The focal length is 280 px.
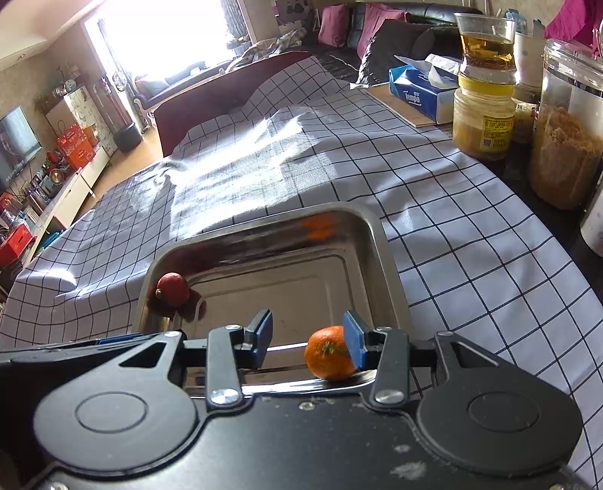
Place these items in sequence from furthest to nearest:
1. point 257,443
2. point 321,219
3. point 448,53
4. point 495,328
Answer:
1. point 448,53
2. point 321,219
3. point 495,328
4. point 257,443

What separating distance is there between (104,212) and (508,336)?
0.680 m

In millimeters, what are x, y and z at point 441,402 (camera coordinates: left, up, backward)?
(-29, -34, -50)

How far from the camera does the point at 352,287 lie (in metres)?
0.243

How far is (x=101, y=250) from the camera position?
1.280 ft

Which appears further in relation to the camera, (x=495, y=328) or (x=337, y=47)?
(x=337, y=47)

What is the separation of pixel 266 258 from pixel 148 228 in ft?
0.759

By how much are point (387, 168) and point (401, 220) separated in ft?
0.291

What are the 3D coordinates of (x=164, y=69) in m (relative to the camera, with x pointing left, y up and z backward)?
(2.172, 2.663, -3.158)

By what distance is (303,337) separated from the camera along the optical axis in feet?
0.741

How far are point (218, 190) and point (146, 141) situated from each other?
360.1 centimetres

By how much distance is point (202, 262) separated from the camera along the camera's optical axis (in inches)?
11.46

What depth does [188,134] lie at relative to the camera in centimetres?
63.0

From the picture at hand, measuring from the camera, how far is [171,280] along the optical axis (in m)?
0.257

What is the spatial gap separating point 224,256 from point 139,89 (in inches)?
172.69

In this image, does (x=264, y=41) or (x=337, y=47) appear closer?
(x=337, y=47)

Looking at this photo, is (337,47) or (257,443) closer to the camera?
(257,443)

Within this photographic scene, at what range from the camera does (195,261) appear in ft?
0.955

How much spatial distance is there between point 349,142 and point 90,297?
1.396 feet

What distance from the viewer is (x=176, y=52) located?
303.9 cm

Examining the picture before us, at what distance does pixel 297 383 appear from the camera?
0.641ft

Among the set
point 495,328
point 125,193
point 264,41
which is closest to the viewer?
point 495,328

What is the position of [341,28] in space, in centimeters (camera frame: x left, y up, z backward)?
(-33.1, 229.4, -228.1)
